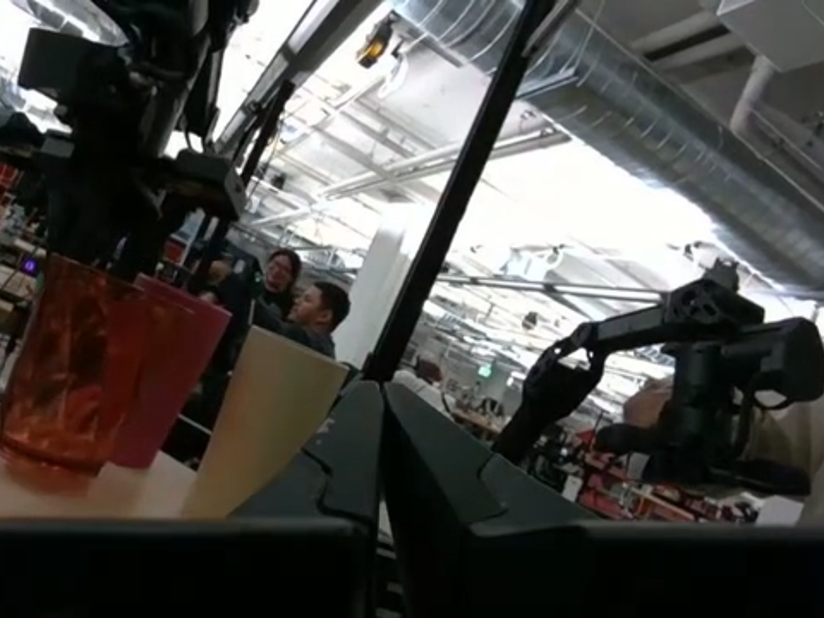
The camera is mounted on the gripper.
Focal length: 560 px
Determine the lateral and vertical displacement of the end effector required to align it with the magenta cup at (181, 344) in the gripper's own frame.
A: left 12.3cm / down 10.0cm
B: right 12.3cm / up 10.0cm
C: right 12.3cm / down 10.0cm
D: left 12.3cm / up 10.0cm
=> A
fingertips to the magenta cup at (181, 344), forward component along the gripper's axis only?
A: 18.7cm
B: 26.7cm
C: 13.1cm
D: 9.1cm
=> B
